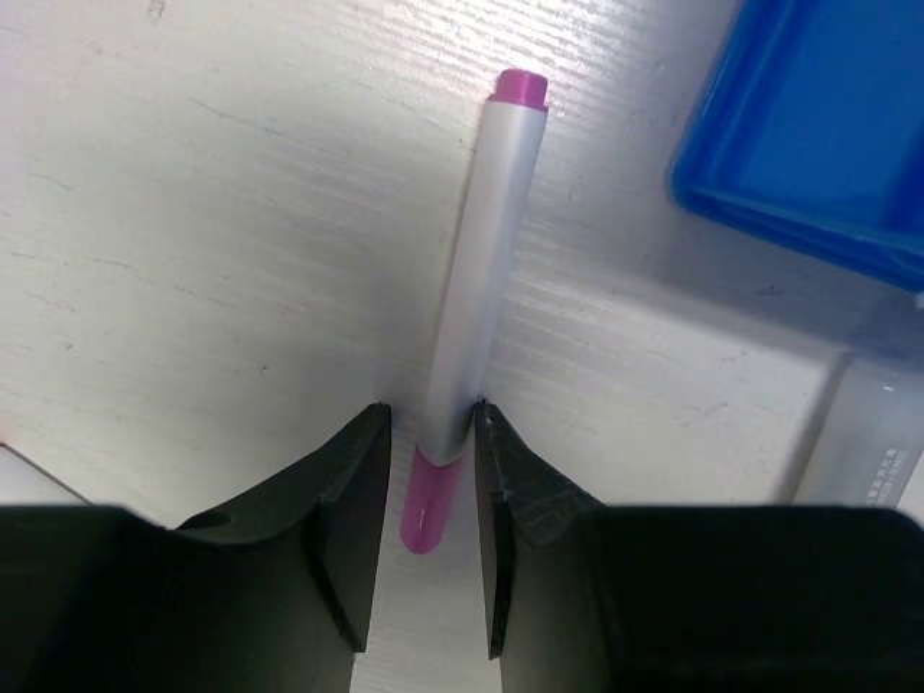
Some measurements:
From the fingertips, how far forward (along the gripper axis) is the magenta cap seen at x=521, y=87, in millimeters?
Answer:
35
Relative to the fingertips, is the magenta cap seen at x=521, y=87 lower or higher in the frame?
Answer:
higher
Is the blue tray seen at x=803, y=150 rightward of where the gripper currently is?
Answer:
yes
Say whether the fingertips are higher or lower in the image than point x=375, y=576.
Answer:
higher
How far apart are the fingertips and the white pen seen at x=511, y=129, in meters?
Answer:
0.073
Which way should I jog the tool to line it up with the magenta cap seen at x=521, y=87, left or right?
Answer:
right
